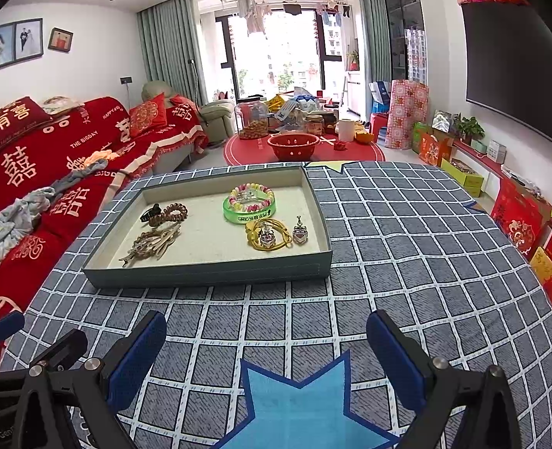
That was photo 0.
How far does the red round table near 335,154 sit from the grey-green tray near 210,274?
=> Approximately 0.771 metres
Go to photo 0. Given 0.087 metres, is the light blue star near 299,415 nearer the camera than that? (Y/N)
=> N
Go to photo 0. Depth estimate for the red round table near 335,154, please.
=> Approximately 0.860 metres
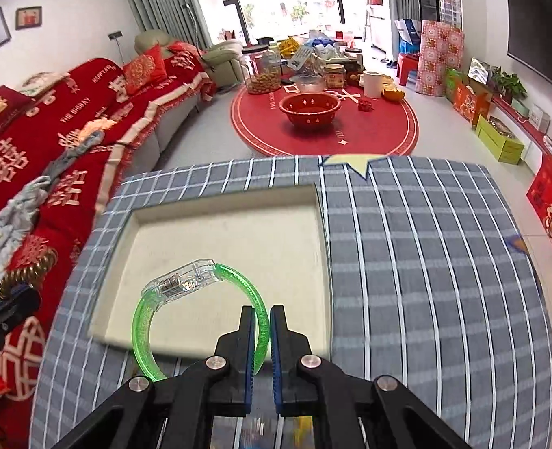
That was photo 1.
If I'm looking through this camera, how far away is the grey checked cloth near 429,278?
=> Approximately 0.244 metres
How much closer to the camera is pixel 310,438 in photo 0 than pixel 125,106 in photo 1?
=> 1.223 metres
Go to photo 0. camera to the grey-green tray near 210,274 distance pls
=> Approximately 0.219 metres
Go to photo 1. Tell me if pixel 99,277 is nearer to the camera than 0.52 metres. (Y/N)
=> Y
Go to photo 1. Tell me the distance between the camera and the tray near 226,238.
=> Approximately 0.323 metres
